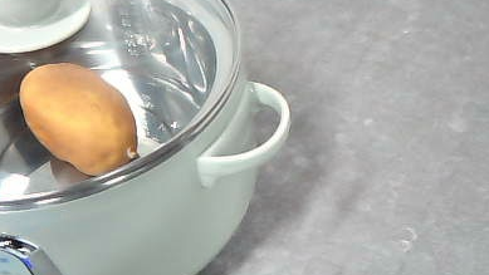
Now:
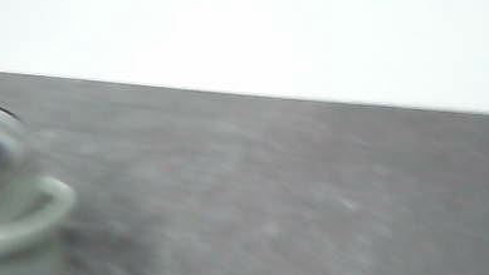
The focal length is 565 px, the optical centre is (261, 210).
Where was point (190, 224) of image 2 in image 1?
[366, 106]
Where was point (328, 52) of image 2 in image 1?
out of view
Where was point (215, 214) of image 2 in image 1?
[393, 95]
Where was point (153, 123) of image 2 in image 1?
out of view
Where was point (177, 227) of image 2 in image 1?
[353, 109]
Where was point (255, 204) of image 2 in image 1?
[437, 87]
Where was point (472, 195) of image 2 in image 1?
out of view
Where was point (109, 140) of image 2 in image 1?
out of view
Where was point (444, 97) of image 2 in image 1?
out of view
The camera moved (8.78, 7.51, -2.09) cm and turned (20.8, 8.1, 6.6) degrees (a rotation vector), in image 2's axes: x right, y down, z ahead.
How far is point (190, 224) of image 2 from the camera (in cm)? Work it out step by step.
Same point in image 1: (366, 106)
Lens distortion: small
With the camera's turn undone = (366, 106) rotated by (-20.8, -8.1, -6.6) degrees = (284, 307)
Disparity in x = 284 − 190 = 94 px
Pixels from centre = 284 − 261 = 23 px
Depth = (focal length × move right − pixels from centre × move ahead) / disparity = (565 × 8.78 − 23 × (-2.09)) / 94 = (4960.7 − (-48.07)) / 94 = 5008.77 / 94 = 53.3 cm
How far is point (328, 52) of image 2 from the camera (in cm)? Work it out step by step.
Same point in image 1: out of view, so can't triangulate
Estimated depth ≈ 76.9 cm
